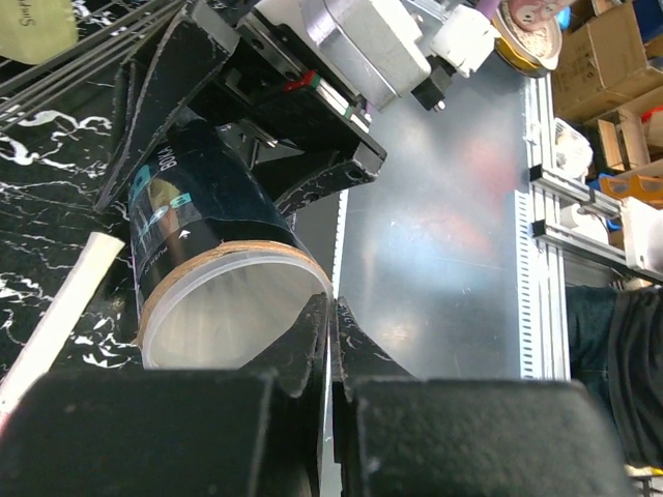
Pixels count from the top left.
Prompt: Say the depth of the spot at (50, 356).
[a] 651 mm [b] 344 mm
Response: b

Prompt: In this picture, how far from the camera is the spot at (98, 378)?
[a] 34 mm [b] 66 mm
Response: a

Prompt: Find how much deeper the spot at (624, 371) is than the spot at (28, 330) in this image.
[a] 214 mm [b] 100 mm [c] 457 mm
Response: c

